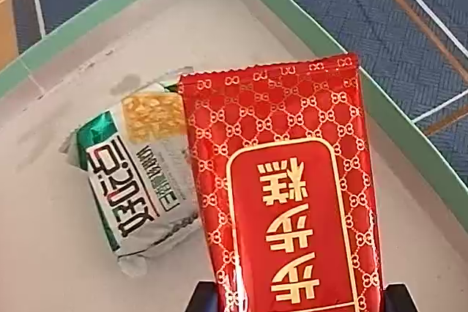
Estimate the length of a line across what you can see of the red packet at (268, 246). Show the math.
Physical size: about 4.5 cm
Endpoints: (209, 252), (377, 237)
Size in the image = sqrt((377 - 209)^2 + (252 - 237)^2) = 169 px
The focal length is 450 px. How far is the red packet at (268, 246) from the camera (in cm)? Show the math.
Depth = focal length * physical size / size in the image = 450 * 4.5 / 169 = 12.0 cm
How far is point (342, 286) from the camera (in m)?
0.113
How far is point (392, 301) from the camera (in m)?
0.105
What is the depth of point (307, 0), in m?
0.234
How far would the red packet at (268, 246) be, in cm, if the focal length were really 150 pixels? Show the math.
Depth = focal length * physical size / size in the image = 150 * 4.5 / 169 = 4.0 cm
